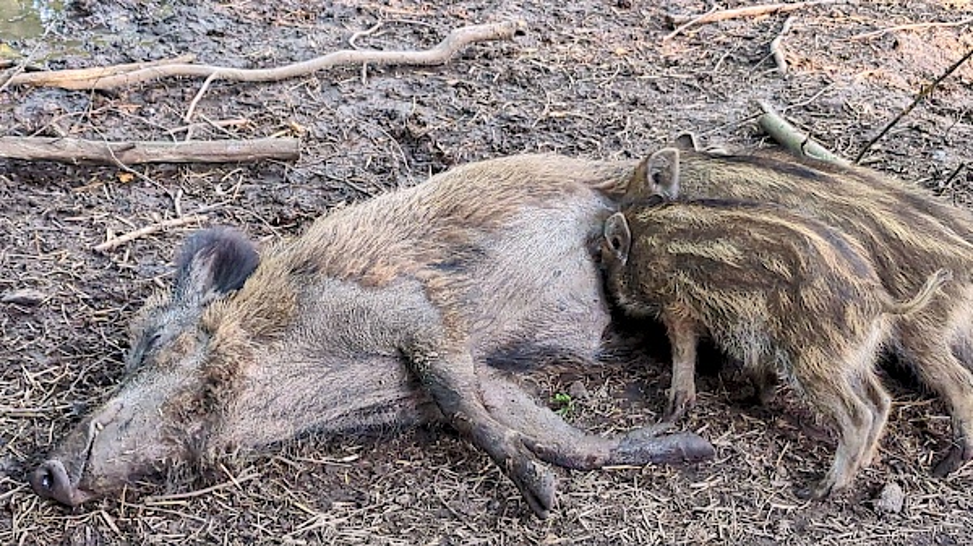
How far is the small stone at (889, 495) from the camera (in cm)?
343.9
